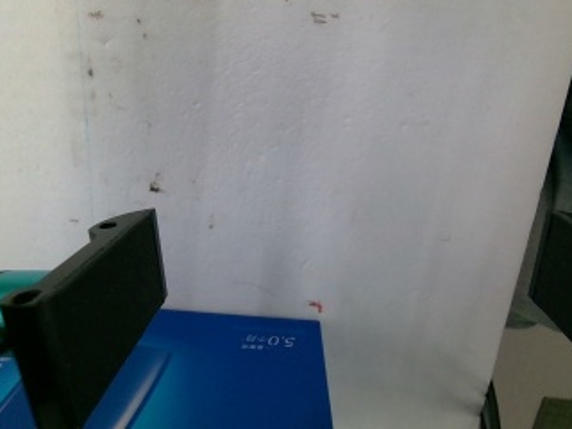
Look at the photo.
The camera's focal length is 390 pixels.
Please report the distance between the lens and point (15, 245).
Approximately 26.4 centimeters.

Is point (517, 403) or point (177, 165) the nearer one?
Point (177, 165).

Please determine how far apart point (540, 345) and point (15, 245) are.
Approximately 120.5 centimeters.

By how much does the camera's distance to point (540, 345) exceed its distance to point (399, 302)?
Approximately 74.0 centimeters.

